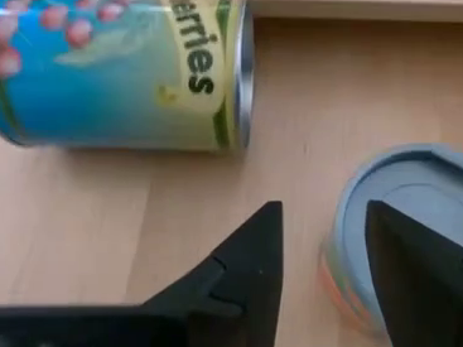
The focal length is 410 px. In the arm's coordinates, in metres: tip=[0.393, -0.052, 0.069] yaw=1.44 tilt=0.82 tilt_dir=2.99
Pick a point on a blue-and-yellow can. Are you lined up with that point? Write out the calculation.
Blue-and-yellow can: at (109, 68)
Spot straight below the gripper: (312, 280)
Gap right in the picture ≈ -0.077 m
Gap up in the picture ≈ 0.064 m
Picture right, in the arm's axes = (cos(yaw), sin(yaw)) = (cos(1.44), sin(1.44)) = (0.130, 0.991)
Picture up, in the arm's axes = (-sin(yaw), cos(yaw)) = (-0.991, 0.130)
Move = gap right · picture right + gap up · picture up = -0.077 · (0.130, 0.991) + 0.064 · (-0.991, 0.130) = (-0.073, -0.068) m
Target = tip + move = (0.393, -0.052) + (-0.073, -0.068) = (0.320, -0.120) m
Distance to move = √((-0.073)² + (-0.068)²) = 0.100 m
Lined up (within 0.02 m)? 0.100 ≥ 0.02, so no
